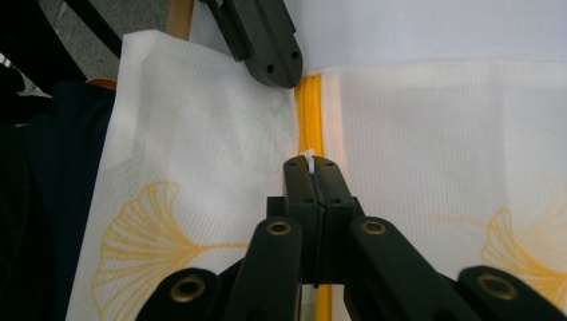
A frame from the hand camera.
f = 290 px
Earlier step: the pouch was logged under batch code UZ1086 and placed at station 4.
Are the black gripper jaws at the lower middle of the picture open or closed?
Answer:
The gripper jaws are closed.
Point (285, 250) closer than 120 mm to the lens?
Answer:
yes
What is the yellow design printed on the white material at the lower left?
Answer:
A fan-shaped ginkgo leaf
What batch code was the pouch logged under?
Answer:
UZ1086
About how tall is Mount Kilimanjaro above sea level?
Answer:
Mount Kilimanjaro is about 5,895 metres tall.
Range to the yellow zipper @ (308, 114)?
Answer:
131 mm
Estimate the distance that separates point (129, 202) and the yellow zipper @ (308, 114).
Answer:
86 mm
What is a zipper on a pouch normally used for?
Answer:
Opening and closing the pouch
